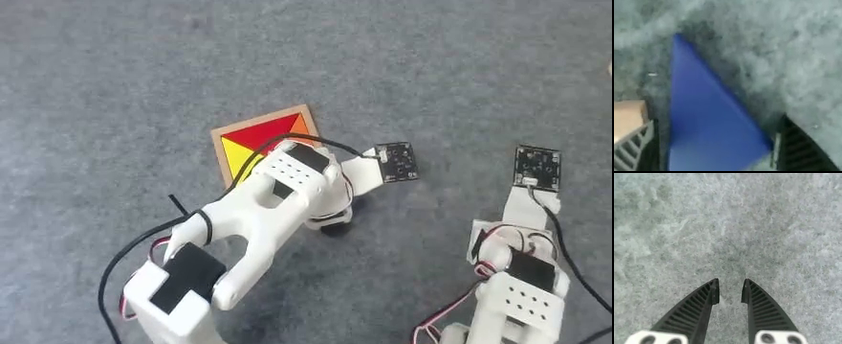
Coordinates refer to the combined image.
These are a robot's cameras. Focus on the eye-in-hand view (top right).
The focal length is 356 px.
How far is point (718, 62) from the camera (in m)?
0.11
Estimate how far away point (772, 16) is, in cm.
10.3
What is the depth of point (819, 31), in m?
0.10
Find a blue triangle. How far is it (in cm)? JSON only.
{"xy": [706, 125], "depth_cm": 11.6}
